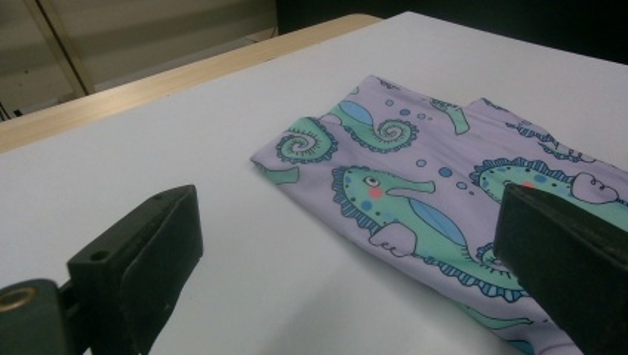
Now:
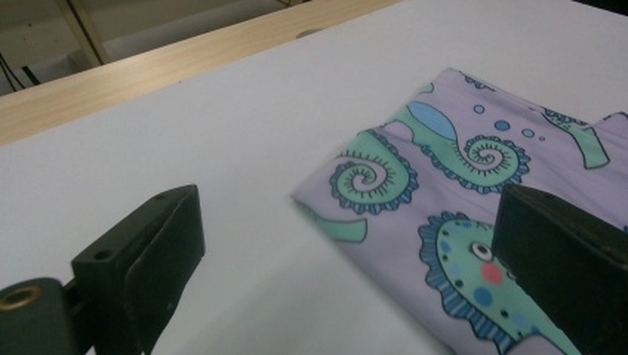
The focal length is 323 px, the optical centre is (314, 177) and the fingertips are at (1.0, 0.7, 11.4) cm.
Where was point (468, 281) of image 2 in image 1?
[359, 198]
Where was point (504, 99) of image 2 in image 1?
[406, 94]
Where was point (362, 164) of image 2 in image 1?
[299, 137]
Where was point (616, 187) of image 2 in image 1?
[473, 143]
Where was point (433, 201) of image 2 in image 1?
[347, 160]
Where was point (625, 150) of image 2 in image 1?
[480, 121]
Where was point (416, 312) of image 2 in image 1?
[325, 218]
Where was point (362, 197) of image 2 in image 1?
[296, 155]
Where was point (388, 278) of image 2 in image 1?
[310, 202]
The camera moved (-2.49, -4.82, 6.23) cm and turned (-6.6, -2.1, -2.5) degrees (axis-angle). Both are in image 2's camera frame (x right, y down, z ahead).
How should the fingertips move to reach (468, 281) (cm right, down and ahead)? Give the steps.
Match in image 1: (359, 198)
Lens distortion: small
With the camera's turn undone = (359, 198) rotated by (6.6, 2.1, 2.5) degrees = (371, 163)
Disparity in y = 163 − 281 = -118 px
Pixels from centre = 163 − 177 = -14 px
Depth = (focal length × move down − pixels from centre × move ahead) ÷ disparity = (323 × (-4.82) − (-14) × 6.23) ÷ (-118) = (-1556.86 − (-87.22)) ÷ (-118) = -1469.64 ÷ (-118) = 12.5 cm
Right of the camera = (x − centre x) × depth ÷ focal length = (468 − 314) × 12.5 ÷ 323 = 6.0 cm
Down from the camera = (y − centre y) × depth ÷ focal length = (281 − 177) × 12.5 ÷ 323 = 4.0 cm
From the fingertips = (right, down, depth) − fingertips = (6.0, 4.0, 12.5) − (1.0, 0.7, 11.4) = (5.0, 3.3, 1.1) cm
Between the fingers? no
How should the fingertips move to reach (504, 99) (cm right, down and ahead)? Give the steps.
Match in image 1: (406, 94)
Lens distortion: small
With the camera's turn undone = (406, 94) rotated by (6.6, 2.1, 2.5) degrees = (427, 56)
Disparity in x = 427 − 504 = -77 px
Pixels from centre = 427 − 314 = 113 px
Depth = (focal length × move right − pixels from centre × move ahead) ÷ disparity = (323 × (-2.49) − 113 × 6.23) ÷ (-77) = (-804.27 − 703.99) ÷ (-77) = -1508.26 ÷ (-77) = 19.6 cm
Right of the camera ≈ 11.7 cm
Down from the camera ≈ -4.8 cm
From the fingertips = (right, down, depth) − fingertips = (11.7, -4.8, 19.6) − (1.0, 0.7, 11.4) = (10.7, -5.5, 8.2) cm
Between the fingers? no
